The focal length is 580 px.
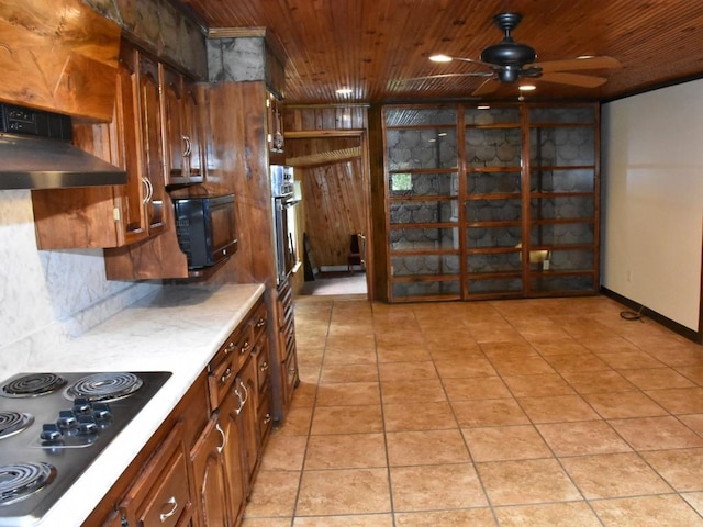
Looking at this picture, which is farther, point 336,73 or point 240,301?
point 336,73

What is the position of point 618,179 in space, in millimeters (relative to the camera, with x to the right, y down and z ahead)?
(2940, -924, 6418)

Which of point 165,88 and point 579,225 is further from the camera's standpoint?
point 579,225

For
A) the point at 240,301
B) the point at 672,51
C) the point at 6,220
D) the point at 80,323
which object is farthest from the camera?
the point at 672,51

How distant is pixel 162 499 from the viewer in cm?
160

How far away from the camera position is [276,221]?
355cm

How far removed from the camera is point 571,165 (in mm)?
6652

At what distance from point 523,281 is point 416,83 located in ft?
8.94

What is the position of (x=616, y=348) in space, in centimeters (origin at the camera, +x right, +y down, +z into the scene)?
(222, 71, 488)

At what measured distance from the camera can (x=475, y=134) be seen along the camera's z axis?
653 cm

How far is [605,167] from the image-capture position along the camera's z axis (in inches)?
264

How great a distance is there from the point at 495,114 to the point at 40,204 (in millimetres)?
5319

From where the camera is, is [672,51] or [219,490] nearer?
[219,490]

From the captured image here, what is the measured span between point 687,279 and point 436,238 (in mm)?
2534

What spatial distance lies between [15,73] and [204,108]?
2009 millimetres

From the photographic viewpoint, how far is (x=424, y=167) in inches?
258

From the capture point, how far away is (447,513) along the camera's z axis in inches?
105

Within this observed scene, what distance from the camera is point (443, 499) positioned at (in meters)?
2.78

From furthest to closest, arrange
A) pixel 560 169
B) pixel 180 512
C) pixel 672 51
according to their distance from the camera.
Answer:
pixel 560 169
pixel 672 51
pixel 180 512

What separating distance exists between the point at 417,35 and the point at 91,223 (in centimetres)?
224

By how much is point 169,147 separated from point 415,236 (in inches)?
167

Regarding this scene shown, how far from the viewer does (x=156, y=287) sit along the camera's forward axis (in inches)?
136

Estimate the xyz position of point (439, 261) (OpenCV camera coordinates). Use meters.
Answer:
(1.02, -0.02, 6.71)
